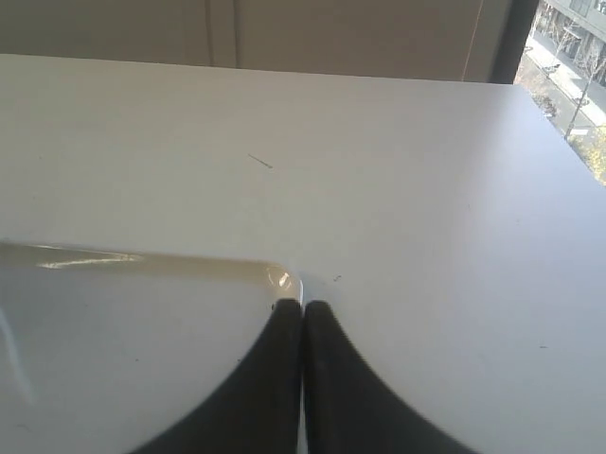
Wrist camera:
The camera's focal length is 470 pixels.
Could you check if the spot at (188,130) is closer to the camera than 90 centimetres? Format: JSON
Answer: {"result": true}
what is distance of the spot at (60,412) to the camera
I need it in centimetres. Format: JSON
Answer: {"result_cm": 27.2}
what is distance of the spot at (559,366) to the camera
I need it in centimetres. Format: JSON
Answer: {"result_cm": 30.2}
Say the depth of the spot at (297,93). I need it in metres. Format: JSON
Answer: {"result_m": 0.672}
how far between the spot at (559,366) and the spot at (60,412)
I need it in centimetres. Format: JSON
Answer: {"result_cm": 30.7}
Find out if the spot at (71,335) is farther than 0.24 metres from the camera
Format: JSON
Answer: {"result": true}
